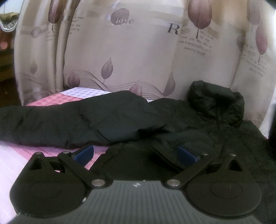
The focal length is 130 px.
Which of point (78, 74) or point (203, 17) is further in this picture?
point (78, 74)

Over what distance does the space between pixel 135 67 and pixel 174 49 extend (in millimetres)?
160

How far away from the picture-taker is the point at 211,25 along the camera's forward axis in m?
0.283

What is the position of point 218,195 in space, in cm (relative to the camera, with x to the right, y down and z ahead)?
(3.9, 3.8, 4.1)

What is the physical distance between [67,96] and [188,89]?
1.389 feet

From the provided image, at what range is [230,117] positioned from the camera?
1.104ft

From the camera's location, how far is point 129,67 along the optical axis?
466 mm

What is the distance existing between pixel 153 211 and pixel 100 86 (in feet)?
1.744

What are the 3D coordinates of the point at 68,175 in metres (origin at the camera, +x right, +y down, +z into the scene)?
(-0.039, 0.035, 0.059)

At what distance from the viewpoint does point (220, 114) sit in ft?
1.106

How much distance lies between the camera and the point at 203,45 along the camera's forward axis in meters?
0.326

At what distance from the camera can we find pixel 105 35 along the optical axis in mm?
419

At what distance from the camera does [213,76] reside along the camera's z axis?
37.3 cm

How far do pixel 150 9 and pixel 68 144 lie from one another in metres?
0.488

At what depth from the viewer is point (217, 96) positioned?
0.363m

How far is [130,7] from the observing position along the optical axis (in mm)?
354

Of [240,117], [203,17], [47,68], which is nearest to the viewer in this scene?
[203,17]

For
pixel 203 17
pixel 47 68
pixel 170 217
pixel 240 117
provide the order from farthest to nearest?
1. pixel 47 68
2. pixel 240 117
3. pixel 203 17
4. pixel 170 217

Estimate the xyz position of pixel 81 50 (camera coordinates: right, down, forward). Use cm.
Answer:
(-22.1, -25.4, 43.2)

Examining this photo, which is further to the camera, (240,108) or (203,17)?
(240,108)

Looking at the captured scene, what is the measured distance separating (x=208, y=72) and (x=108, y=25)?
1.338 feet

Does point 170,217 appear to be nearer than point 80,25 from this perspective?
Yes

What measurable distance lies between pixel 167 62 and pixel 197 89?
0.134 meters
